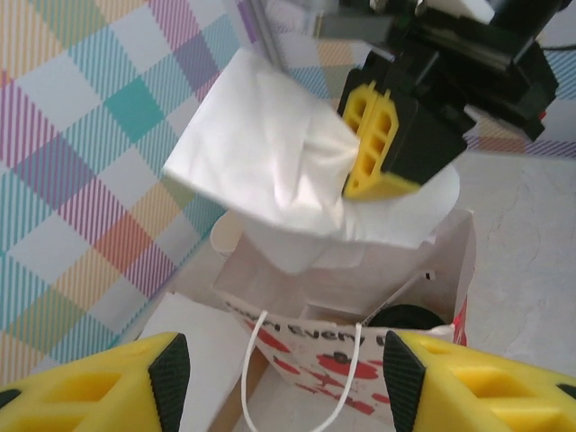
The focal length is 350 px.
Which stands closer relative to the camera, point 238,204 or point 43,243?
point 238,204

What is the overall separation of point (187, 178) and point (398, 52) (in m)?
0.116

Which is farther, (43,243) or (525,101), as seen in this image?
(43,243)

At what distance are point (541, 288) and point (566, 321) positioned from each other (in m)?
0.052

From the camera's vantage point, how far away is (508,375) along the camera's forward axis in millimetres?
67

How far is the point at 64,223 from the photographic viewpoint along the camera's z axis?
579mm

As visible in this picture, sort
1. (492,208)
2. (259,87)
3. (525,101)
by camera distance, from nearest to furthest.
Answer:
(525,101) < (259,87) < (492,208)

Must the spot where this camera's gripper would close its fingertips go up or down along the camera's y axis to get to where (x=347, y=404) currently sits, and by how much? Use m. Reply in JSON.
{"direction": "down", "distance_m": 0.208}

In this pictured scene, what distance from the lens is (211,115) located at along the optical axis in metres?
0.159

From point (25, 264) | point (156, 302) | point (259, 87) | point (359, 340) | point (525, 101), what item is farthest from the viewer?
point (156, 302)

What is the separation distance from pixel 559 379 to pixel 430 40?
0.475 ft

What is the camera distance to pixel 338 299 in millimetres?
506

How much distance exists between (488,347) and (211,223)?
0.603 metres

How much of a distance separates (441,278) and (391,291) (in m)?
0.076

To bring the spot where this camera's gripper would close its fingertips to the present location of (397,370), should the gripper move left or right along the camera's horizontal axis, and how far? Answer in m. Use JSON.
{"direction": "right", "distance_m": 0.027}

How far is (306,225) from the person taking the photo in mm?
172

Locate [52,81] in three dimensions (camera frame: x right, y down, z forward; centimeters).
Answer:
(-34.9, -20.5, 52.9)

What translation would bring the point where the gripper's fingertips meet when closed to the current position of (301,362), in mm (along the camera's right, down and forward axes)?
(18, 115, 273)

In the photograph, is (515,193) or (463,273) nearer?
(463,273)

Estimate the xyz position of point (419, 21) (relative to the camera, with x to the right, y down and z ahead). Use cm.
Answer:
(6.3, -9.0, 16.1)

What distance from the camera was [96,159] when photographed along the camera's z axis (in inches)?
23.71

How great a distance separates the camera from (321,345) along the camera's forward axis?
297 mm

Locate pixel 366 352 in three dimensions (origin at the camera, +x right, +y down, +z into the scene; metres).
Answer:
(0.067, 0.108, 0.281)

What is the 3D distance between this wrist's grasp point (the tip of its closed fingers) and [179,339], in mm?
27

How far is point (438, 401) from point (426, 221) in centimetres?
18.7

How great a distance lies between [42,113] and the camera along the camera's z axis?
1.729 feet

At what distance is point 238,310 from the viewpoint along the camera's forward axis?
1.074 ft
